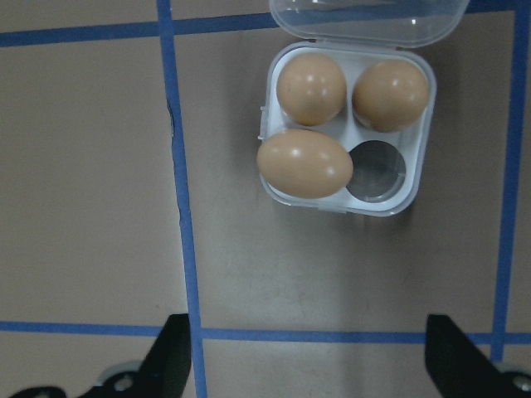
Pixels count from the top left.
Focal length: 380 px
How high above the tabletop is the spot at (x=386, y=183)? About 1.7 centimeters
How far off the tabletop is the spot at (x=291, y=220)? About 0.0 centimeters
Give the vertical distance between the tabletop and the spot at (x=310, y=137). About 5.4 centimeters
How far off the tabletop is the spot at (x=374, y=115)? About 5.1 centimeters
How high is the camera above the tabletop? About 28.1 centimeters
